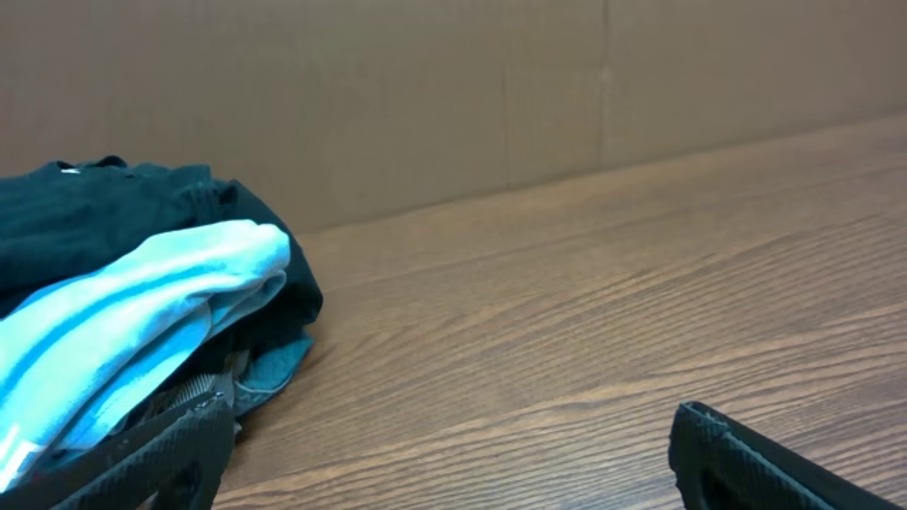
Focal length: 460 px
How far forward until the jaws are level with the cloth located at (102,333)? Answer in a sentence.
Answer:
To be level with the cloth located at (102,333), the gripper must still advance 12.1 cm.
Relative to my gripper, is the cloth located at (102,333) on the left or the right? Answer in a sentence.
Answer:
To line up with the cloth located at (102,333), the gripper must shift left.
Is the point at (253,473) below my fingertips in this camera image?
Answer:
Yes.
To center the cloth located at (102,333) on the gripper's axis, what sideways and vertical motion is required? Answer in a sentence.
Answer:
In the tool frame, pointing the fingers straight at the cloth located at (102,333) calls for a shift of 18.0 cm to the left and 6.6 cm down.
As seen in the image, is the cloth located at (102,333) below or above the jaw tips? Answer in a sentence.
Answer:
The cloth located at (102,333) appears above the jaw tips in the image.
